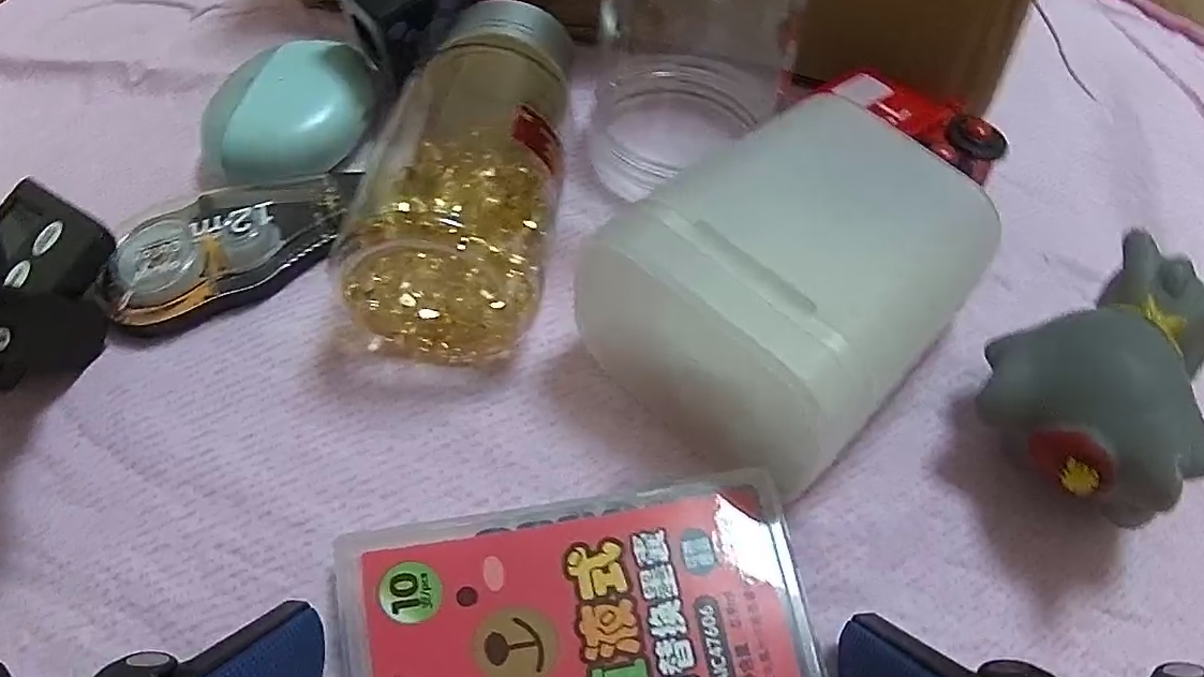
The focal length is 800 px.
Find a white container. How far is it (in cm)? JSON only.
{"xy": [762, 302], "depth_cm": 14.0}
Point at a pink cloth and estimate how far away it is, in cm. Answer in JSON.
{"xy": [184, 490], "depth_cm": 16.3}
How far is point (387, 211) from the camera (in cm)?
15.8
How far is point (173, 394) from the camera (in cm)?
17.5
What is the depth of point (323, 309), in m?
0.187
